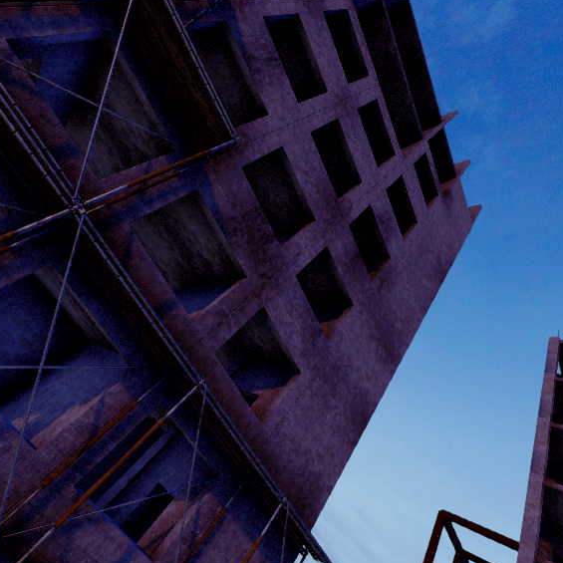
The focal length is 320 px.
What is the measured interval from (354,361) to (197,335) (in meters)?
7.32

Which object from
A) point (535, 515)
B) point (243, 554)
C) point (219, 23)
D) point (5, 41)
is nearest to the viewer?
point (5, 41)

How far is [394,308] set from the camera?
51.8 ft

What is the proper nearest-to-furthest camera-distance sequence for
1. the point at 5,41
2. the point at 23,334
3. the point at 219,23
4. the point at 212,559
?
the point at 5,41
the point at 212,559
the point at 219,23
the point at 23,334

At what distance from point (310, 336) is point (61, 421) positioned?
761 centimetres

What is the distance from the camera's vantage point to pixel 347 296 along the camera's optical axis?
13416 mm

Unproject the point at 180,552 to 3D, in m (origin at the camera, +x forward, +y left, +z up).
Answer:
(7.85, 2.48, -6.71)

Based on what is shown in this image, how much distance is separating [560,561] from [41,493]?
2993 centimetres

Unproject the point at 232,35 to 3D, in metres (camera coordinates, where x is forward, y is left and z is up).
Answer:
(10.02, 1.52, 7.72)

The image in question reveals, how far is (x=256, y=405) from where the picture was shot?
11.4 m

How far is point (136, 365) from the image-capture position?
7.42 metres

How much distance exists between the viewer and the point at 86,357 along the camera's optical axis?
38.4ft

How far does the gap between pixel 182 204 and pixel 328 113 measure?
7273mm

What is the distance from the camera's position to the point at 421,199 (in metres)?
18.8

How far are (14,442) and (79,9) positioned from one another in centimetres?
915

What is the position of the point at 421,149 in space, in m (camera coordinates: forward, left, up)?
(19.22, -8.39, 7.88)

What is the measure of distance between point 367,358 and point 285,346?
4.97 metres

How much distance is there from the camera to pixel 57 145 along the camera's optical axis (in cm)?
664

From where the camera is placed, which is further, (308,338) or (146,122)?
(308,338)

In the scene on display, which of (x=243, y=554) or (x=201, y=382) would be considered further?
(x=243, y=554)

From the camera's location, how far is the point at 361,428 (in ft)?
43.6

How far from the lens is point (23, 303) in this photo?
12312 millimetres
